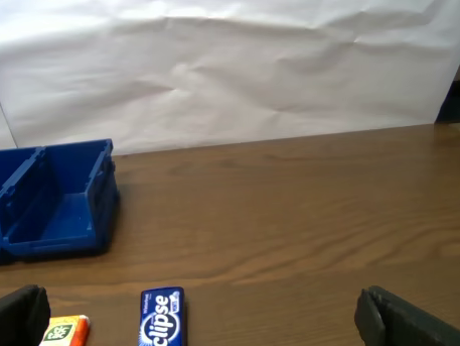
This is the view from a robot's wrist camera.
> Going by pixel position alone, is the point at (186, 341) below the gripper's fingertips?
yes
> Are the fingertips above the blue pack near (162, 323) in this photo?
yes
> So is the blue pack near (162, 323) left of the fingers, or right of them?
left
